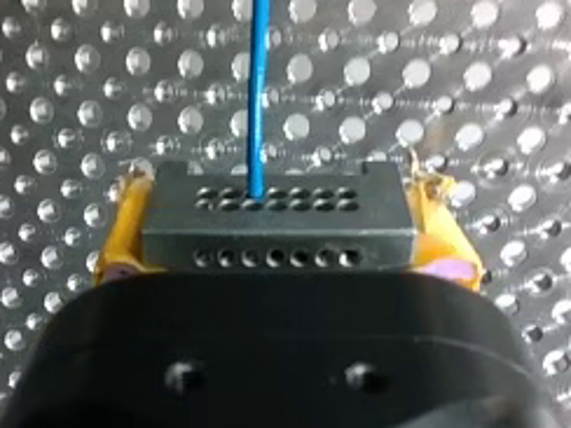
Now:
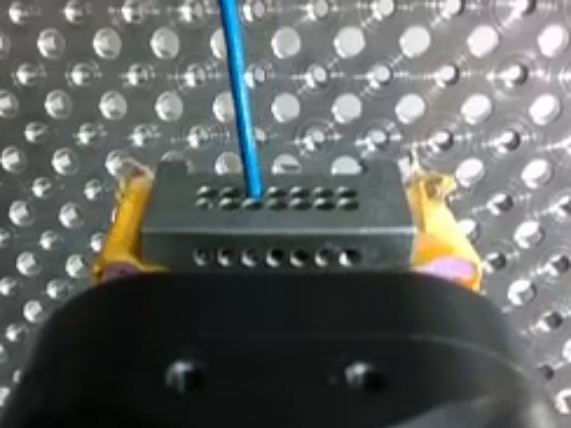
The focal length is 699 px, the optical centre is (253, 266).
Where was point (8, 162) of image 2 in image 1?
[38, 164]
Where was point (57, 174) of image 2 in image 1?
[84, 176]
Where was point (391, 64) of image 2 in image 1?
[394, 93]
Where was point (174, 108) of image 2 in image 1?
[193, 122]
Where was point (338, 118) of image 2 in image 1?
[343, 137]
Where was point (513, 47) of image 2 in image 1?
[505, 84]
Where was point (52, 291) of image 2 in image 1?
[72, 284]
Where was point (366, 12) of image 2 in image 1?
[372, 46]
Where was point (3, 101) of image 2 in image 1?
[38, 108]
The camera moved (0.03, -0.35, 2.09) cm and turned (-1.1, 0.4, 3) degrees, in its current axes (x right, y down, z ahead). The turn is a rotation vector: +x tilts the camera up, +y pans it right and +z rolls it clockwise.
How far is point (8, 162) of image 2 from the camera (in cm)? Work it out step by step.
Same point in image 1: (38, 164)
Lens distortion: small
With the camera's turn undone = (38, 164) rotated by (1.1, -0.4, -3) degrees = (27, 162)
Parallax in x = 27 - 8 = 19 px
Pixels from centre = 27 - 253 = -226 px
Depth = (focal length × move right - pixels from centre × move ahead) / parallax = (699 × 0.03 - (-226) × 2.09) / 19 = (20.97 - (-472.34)) / 19 = 493.31 / 19 = 26.0 cm
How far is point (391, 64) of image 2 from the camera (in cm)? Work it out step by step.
Same point in image 1: (394, 93)
Lens distortion: small
With the camera's turn undone = (394, 93) rotated by (1.1, -0.4, -3) degrees = (380, 72)
Parallax in x = 380 - 391 = -11 px
Pixels from centre = 380 - 253 = 127 px
Depth = (focal length × move right - pixels from centre × move ahead) / parallax = (699 × 0.03 - 127 × 2.09) / (-11) = (20.97 - 265.43) / (-11) = -244.46 / (-11) = 22.2 cm
